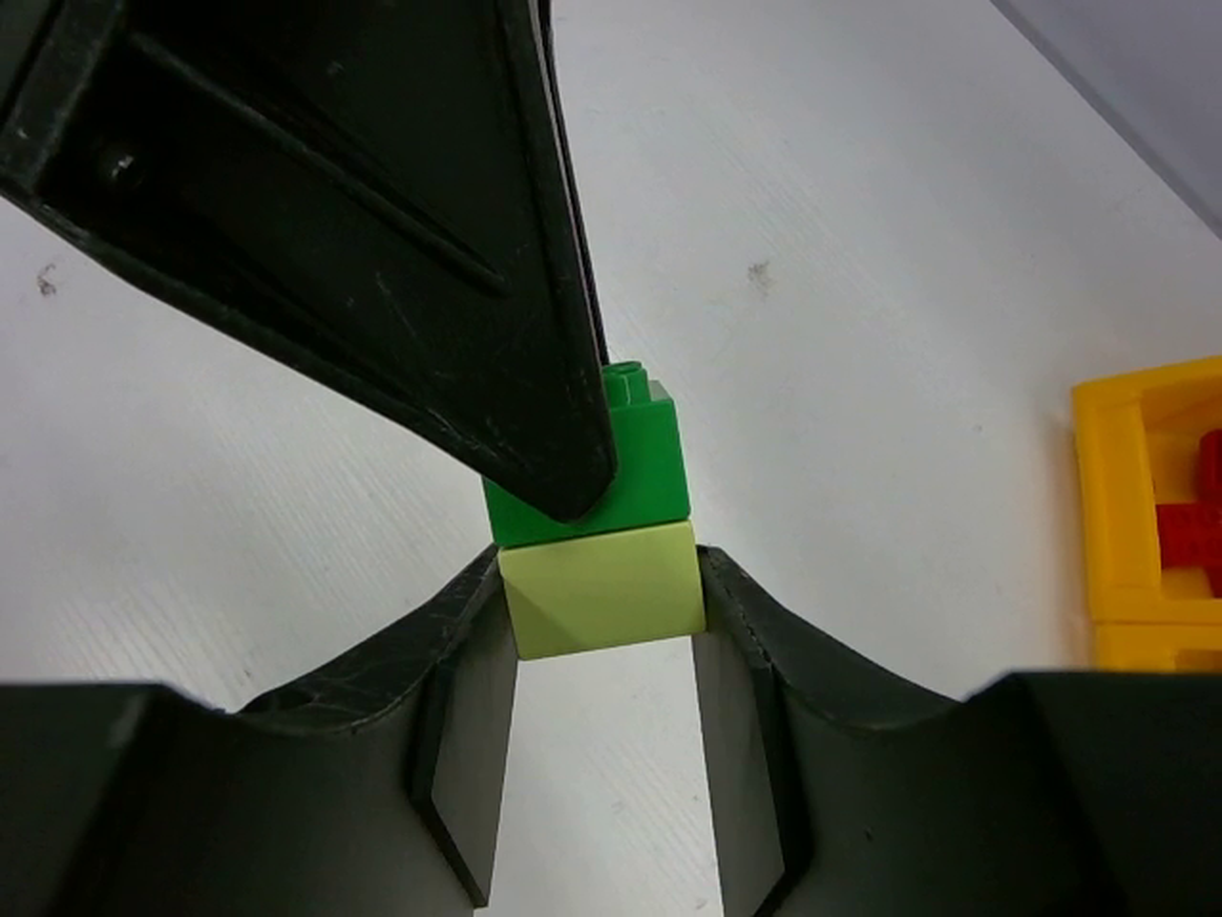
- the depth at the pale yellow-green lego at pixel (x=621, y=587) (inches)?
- ~4.8 inches
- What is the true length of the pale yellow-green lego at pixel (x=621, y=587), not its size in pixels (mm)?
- ~31 millimeters
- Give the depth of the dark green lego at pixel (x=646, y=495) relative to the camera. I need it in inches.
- ~4.7 inches
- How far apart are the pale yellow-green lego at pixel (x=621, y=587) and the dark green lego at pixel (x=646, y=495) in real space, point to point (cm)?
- ~1.6 centimeters
